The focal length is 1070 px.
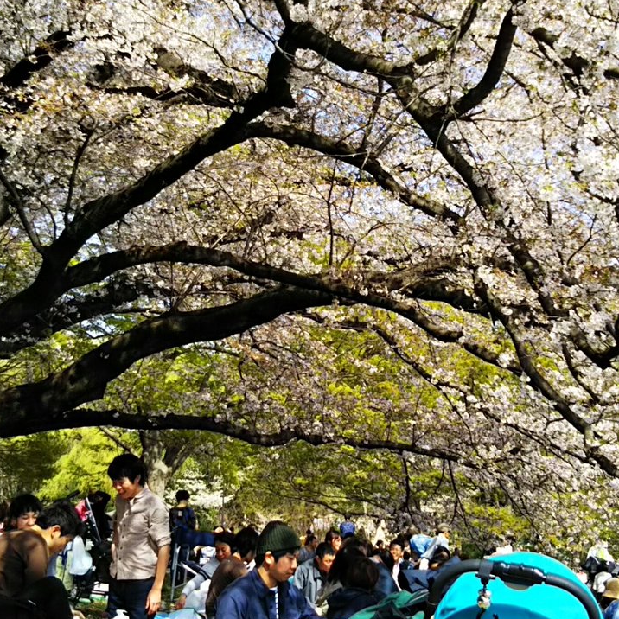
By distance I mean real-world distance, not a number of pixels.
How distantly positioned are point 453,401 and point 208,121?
3.93 m

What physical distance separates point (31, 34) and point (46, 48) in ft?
1.44

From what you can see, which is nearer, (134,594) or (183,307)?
(134,594)

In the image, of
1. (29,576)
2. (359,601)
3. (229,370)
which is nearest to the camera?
(29,576)

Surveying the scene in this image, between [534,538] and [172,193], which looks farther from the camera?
[534,538]

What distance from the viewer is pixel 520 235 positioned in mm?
7121

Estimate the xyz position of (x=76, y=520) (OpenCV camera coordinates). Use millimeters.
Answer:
(-1573, 1427, 7333)

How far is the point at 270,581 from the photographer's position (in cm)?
640

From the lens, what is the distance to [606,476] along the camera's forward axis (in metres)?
9.97

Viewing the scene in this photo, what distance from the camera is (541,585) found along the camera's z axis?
142 inches

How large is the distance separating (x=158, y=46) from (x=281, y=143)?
175 cm

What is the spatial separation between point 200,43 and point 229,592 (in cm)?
429

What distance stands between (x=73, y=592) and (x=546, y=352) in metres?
7.81

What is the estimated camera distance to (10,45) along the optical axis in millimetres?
10514

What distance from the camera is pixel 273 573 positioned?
6.39m

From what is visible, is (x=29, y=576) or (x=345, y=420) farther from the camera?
(x=345, y=420)

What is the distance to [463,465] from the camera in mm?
12798

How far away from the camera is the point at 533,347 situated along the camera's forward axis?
8503 mm

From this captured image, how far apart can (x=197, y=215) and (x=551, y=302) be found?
17.8 ft

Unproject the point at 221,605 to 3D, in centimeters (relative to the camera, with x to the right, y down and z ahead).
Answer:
(-51, 171, 626)

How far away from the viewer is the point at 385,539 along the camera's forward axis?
24.7m

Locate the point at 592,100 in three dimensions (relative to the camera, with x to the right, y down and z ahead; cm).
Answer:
(164, -121, 615)

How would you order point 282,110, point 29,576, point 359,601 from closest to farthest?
1. point 29,576
2. point 359,601
3. point 282,110
